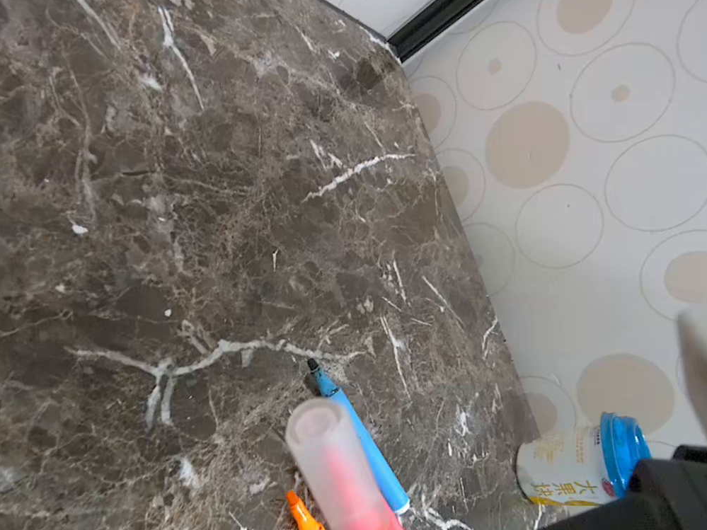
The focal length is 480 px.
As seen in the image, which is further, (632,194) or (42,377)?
(632,194)

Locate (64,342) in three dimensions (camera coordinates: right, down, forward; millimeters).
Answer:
(-126, 31, 188)

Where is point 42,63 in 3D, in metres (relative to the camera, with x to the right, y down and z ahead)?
(-0.159, -0.095, 0.232)

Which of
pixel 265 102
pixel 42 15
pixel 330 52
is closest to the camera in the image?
pixel 42 15

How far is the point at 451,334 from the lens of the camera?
0.524m

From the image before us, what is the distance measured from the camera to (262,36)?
42.1cm

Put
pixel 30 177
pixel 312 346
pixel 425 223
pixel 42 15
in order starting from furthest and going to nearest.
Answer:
pixel 425 223, pixel 312 346, pixel 42 15, pixel 30 177

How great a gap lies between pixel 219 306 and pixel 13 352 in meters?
0.114

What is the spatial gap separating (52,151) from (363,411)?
9.87 inches

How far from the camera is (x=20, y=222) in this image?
192 mm

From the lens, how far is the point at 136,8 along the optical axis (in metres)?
0.304

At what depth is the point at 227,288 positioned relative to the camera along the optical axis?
27.9cm

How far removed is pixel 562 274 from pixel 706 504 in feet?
1.919

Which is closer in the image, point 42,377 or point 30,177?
point 42,377

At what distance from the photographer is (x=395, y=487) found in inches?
12.59

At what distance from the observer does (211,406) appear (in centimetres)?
23.8

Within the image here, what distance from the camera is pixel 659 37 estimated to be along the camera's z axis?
2.080 feet

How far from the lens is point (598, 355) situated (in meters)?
0.677

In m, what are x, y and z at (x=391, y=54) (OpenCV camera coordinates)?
(0.043, -0.256, 0.678)

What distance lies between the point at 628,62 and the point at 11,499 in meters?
0.732

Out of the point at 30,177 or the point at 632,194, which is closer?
the point at 30,177

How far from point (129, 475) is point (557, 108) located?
670 mm

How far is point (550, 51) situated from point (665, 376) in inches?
16.23
